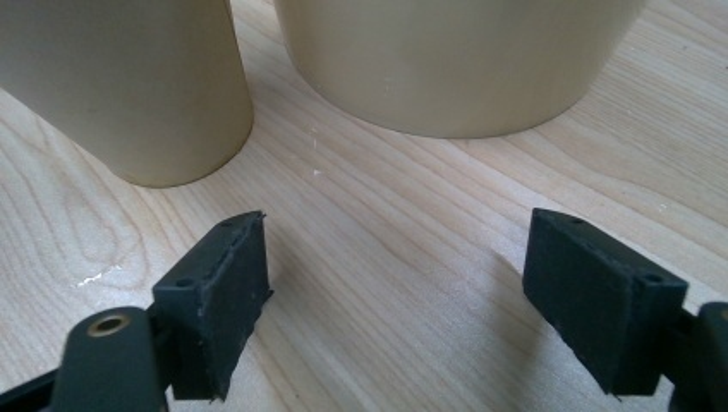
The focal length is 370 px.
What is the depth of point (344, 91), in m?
0.128
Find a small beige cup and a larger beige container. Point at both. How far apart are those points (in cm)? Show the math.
Small beige cup: at (129, 84), depth ≈ 8.4 cm
Larger beige container: at (455, 59), depth ≈ 10.2 cm
Offset in the image plane ≈ 7.9 cm
Depth offset = 10.2 − 8.4 = 1.8 cm
Straight-line distance = √(offset in the image plane² + depth offset²) = √(7.9² + 1.8²) = 8.1 cm
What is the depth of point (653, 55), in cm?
15.1
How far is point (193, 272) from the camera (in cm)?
5.9
